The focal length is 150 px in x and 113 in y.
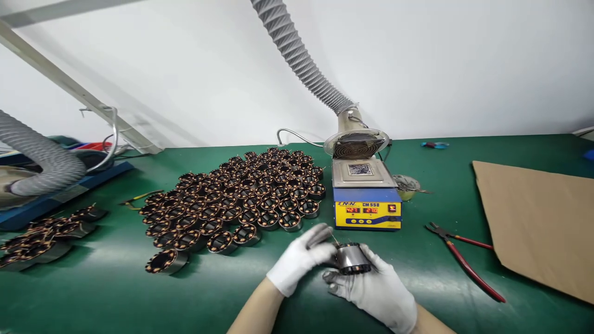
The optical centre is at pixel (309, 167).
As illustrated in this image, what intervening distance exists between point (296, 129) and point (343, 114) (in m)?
0.332

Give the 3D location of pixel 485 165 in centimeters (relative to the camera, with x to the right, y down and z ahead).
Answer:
(58.1, -1.0, 48.6)

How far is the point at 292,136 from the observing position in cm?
79.0

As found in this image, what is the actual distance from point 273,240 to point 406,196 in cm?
36.9

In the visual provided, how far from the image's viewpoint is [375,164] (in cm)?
39.8

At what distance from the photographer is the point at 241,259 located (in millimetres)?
327

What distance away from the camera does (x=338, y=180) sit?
1.195 ft

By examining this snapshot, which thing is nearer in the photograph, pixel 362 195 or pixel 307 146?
pixel 362 195

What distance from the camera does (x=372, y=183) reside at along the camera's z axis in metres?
0.349

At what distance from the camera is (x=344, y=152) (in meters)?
0.417

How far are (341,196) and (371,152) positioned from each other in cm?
20.3

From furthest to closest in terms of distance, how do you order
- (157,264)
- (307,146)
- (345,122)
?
1. (307,146)
2. (345,122)
3. (157,264)

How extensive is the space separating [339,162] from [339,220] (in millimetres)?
200

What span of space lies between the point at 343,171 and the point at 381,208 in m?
0.138

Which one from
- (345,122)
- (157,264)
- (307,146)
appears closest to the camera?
(157,264)

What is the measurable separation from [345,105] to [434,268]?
57.1cm

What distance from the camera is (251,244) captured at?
1.129 ft

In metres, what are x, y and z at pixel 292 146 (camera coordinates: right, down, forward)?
(-0.083, -0.144, 0.758)

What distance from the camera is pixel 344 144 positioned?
0.384 metres

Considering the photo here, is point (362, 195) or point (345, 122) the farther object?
point (345, 122)

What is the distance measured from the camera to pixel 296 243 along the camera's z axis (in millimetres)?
268

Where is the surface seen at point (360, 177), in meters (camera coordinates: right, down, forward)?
(0.127, 0.033, 0.361)
